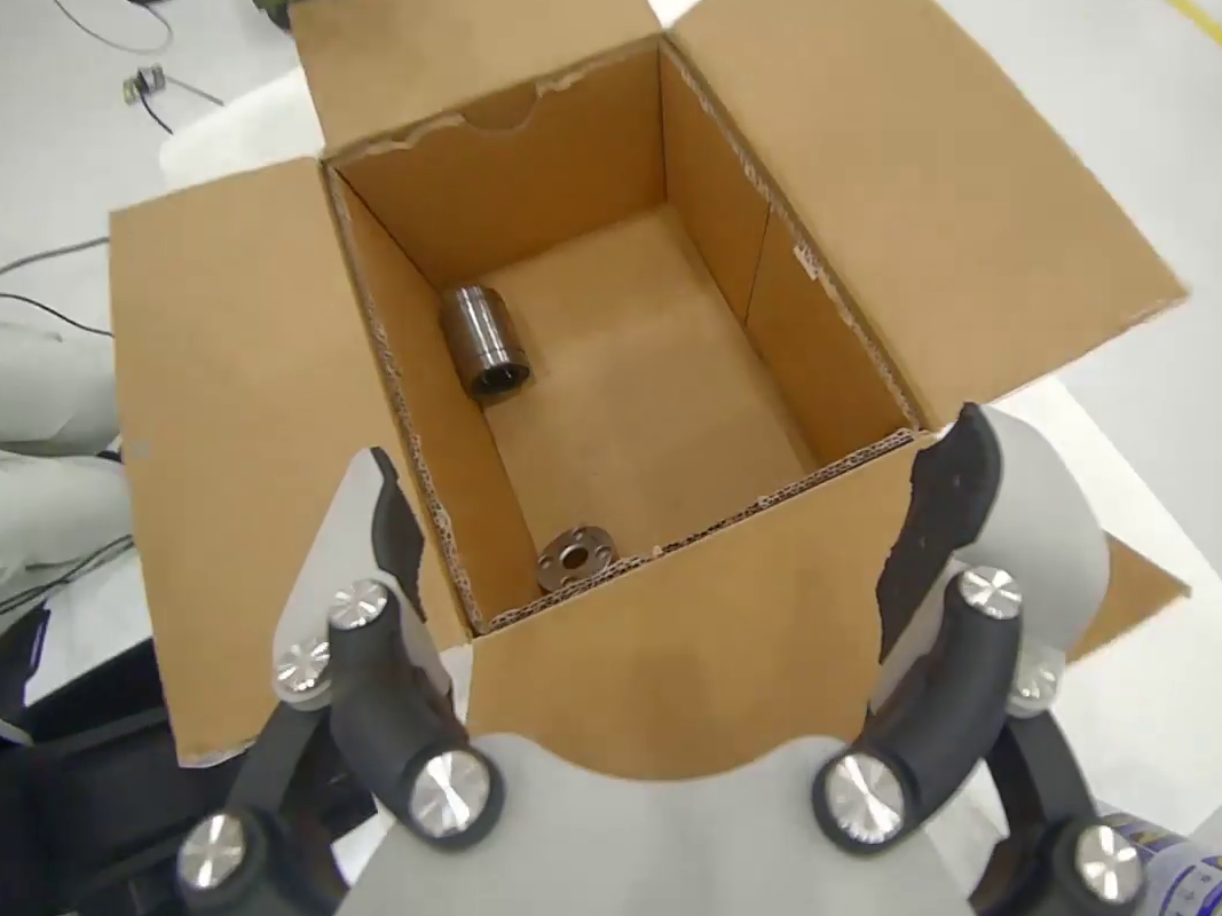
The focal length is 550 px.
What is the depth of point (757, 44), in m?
0.315
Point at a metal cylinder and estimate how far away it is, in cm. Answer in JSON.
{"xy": [486, 340], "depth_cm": 40.0}
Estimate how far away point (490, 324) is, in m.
0.408
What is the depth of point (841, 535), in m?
0.223
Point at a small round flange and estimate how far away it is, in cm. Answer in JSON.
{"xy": [577, 553], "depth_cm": 38.5}
